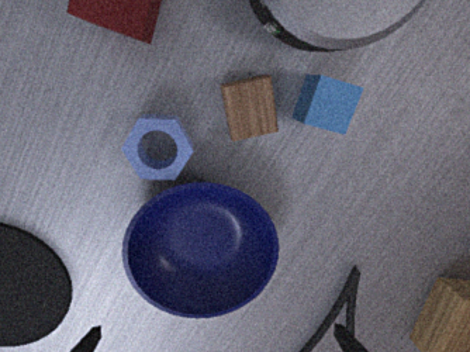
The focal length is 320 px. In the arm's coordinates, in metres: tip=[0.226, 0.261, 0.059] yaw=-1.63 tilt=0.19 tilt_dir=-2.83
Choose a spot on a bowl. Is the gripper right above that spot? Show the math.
Bowl: pixel (200, 249)
Spot straight below the gripper: (210, 255)
Gap right in the image ≈ -0.006 m
Gap up in the image ≈ 0.005 m
Image right, in the arm's axes = (cos(yaw), sin(yaw)) = (cos(-1.63), sin(-1.63)) = (-0.059, -0.998)
Image up, in the arm's axes = (-sin(yaw), cos(yaw)) = (0.998, -0.059)
Move = gap right × image right + gap up × image up = -0.006 × (-0.059, -0.998) + 0.005 × (0.998, -0.059) = (0.005, 0.006) m
Target = tip + move = (0.226, 0.261) + (0.005, 0.006) = (0.231, 0.267) m
Length of the move = √(0.005² + 0.006²) = 0.008 m
Lined up (within 0.02 m)? 0.008 < 0.02, so yes
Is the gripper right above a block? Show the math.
Block: pixel (249, 107)
Spot straight below the gripper: (210, 255)
Gap right in the image ≈ 0.022 m
Gap up in the image ≈ 0.093 m
Image right, in the arm's axes = (cos(yaw), sin(yaw)) = (cos(-1.63), sin(-1.63)) = (-0.059, -0.998)
Image up, in the arm's axes = (-sin(yaw), cos(yaw)) = (0.998, -0.059)
Move = gap right × image right + gap up × image up = 0.022 × (-0.059, -0.998) + 0.093 × (0.998, -0.059) = (0.092, -0.027) m
Target = tip + move = (0.226, 0.261) + (0.092, -0.027) = (0.318, 0.234) m
Length of the move = √(0.092² + (-0.027)²) = 0.096 m
Lined up (within 0.02 m)? 0.096 ≥ 0.02, so no
